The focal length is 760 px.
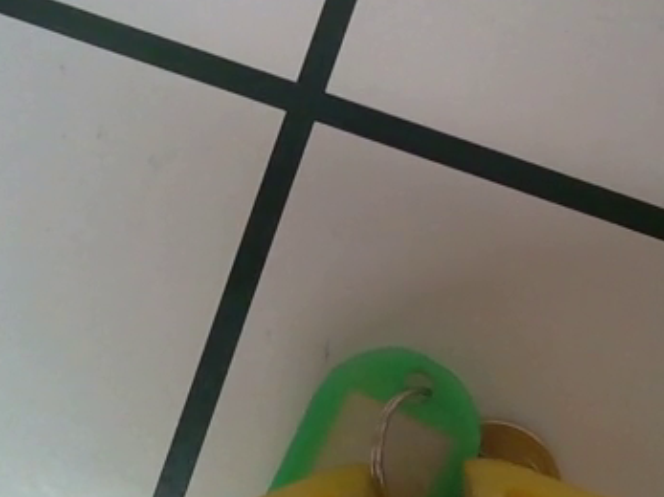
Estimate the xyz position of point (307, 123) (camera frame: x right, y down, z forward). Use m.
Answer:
(-0.003, -0.016, 0.099)

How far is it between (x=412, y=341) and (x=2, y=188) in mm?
58

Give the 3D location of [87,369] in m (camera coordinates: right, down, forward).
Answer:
(-0.032, 0.016, 0.103)

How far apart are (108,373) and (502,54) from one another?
66 mm

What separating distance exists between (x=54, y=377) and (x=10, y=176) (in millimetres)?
27

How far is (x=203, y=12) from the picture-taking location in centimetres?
10.0

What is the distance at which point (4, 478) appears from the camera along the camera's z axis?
10.4cm

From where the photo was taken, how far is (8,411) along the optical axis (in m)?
0.104

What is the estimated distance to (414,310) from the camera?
0.098 m

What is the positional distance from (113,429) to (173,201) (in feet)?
0.101

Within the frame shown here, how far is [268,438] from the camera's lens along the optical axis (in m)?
0.100

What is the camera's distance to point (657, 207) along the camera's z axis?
0.308 feet

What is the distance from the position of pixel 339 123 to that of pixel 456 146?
0.051ft

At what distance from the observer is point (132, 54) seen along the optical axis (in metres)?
0.101

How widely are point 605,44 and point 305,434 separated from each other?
0.063m

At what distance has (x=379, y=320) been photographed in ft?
0.322

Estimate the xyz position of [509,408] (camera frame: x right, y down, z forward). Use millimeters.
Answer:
(23, 21, 96)

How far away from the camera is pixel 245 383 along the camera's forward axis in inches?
3.95
